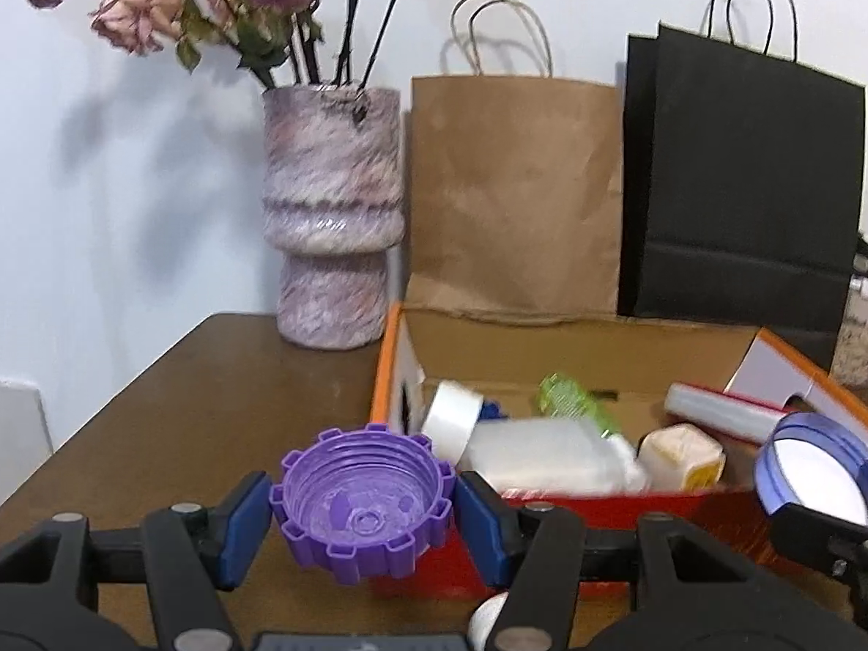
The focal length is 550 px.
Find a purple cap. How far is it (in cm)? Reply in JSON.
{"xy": [360, 508], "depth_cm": 15.2}
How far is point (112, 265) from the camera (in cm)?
64.2
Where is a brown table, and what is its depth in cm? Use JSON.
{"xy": [193, 416], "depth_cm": 39.0}
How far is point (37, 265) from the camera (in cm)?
66.2
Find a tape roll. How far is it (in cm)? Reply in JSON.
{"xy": [451, 418], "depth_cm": 28.8}
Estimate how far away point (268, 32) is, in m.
0.41
